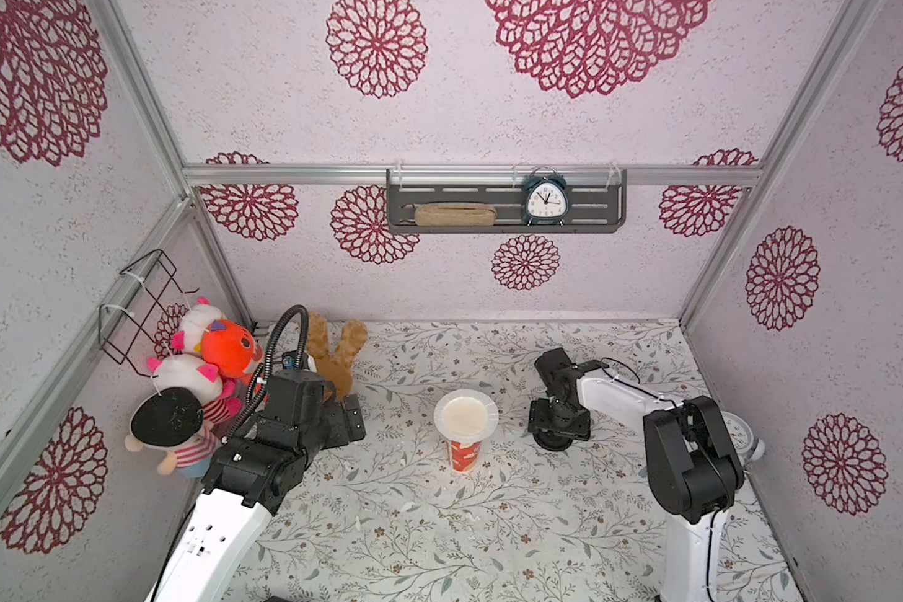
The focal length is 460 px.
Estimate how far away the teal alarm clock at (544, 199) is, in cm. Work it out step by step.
Edge pixels: (544, 175), (544, 223)
Real size: about 9.2 cm
Apparent size = 223 - 175 = 48 px
Depth = focal length * real size / apparent size = 460 * 9.2 / 48 = 88.2 cm
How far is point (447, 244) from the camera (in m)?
1.104
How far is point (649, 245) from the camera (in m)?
1.113
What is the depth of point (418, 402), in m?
1.075
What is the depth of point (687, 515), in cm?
56.1
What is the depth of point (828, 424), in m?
0.827
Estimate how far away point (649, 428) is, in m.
0.568
